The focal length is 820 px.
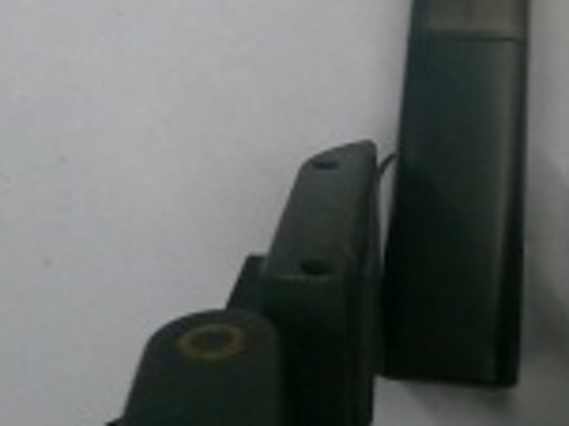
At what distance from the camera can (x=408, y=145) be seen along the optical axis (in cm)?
10.7

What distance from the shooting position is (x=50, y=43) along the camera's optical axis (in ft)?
0.43

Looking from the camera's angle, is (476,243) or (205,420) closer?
(205,420)

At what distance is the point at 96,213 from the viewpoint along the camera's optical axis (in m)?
0.13

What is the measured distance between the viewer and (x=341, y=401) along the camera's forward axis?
73 mm

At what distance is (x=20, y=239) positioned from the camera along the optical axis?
12.9cm

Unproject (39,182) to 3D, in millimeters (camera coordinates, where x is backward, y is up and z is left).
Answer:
(-129, 5, 36)

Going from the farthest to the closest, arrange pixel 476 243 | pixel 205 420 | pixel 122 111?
1. pixel 122 111
2. pixel 476 243
3. pixel 205 420

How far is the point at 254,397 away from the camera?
6.3 cm

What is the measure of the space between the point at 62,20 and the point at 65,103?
0.043 ft

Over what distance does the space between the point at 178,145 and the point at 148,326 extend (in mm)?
26

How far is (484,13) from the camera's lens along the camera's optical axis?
0.352 feet

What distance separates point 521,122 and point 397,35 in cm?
2.4

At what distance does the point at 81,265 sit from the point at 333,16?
0.05 m

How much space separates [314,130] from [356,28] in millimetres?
16

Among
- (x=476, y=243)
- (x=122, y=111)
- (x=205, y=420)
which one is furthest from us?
(x=122, y=111)

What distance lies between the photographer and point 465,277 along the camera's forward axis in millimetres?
103

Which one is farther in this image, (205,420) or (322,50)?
(322,50)

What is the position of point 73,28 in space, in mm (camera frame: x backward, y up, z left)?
(-131, 28, 32)

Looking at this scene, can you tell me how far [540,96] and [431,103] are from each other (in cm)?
1.7

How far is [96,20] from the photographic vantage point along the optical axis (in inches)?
5.13

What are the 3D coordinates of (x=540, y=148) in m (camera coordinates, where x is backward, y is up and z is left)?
(-0.110, 0.009, -0.036)
